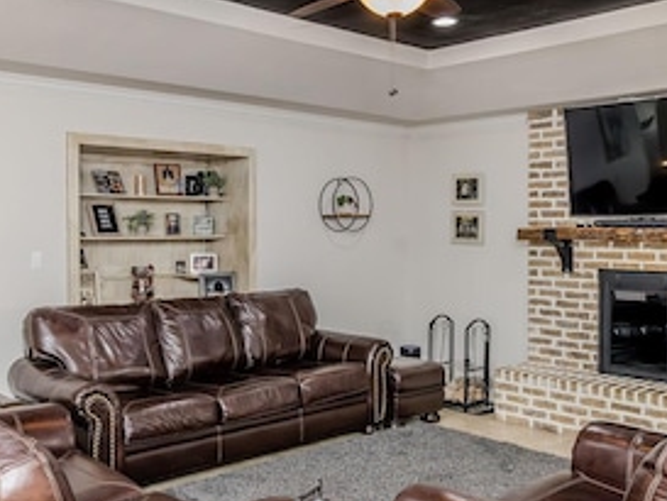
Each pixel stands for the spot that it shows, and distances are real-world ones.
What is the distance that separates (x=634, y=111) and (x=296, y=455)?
3.45m

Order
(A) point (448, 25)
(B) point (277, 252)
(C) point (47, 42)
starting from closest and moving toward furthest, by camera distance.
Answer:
(C) point (47, 42) < (A) point (448, 25) < (B) point (277, 252)

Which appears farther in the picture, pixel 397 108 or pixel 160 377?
pixel 397 108

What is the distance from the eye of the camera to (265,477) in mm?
4564

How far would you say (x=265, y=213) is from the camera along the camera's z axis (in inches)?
252

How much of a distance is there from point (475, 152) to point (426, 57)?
1445 millimetres

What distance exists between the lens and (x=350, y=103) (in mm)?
6207

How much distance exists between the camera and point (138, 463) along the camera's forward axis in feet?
14.0

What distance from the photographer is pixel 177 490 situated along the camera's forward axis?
14.3 feet

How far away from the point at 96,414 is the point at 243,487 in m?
0.93

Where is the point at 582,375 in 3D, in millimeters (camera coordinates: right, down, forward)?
(1889, 949, 6107)

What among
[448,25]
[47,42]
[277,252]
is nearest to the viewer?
[47,42]

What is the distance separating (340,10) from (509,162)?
264 centimetres

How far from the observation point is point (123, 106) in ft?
17.8

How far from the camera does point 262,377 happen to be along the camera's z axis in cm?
509

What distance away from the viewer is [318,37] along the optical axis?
5.02 m

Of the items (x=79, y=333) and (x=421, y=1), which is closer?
(x=421, y=1)

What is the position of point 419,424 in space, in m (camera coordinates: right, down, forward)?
(0.61, 1.27, 5.79)

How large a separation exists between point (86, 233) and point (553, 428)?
3722mm

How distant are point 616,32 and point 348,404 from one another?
2.93 metres

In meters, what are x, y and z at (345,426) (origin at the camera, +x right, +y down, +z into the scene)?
(0.07, 1.20, 5.35)

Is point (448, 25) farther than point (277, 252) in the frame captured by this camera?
No

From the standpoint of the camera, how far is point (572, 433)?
5.73 m
